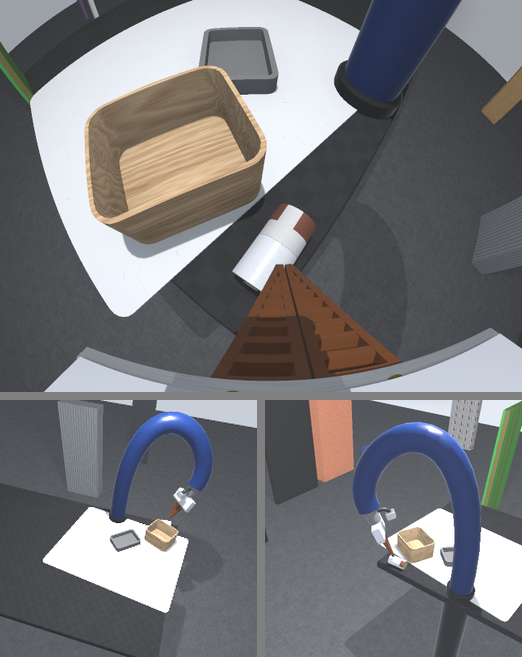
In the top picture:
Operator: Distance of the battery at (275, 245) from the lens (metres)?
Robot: Approx. 0.151 m
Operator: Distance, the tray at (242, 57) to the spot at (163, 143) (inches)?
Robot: Approx. 6.0 in
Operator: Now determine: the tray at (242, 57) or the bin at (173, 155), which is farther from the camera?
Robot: The tray
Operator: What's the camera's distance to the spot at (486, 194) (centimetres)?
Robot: Approx. 107.3 cm
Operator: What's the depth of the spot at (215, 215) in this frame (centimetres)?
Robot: Approx. 18.2 cm
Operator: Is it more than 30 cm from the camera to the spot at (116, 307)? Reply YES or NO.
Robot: NO
